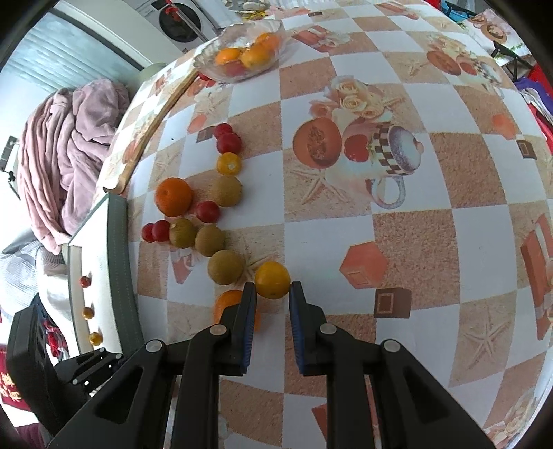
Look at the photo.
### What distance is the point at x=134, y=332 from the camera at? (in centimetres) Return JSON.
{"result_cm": 19.6}

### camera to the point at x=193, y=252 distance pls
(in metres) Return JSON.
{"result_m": 0.189}

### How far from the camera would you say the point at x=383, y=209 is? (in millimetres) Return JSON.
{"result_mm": 130}

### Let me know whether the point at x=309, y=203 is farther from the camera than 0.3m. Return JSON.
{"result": false}

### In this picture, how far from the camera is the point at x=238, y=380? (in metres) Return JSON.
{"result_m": 0.147}

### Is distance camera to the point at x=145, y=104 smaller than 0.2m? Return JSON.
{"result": false}

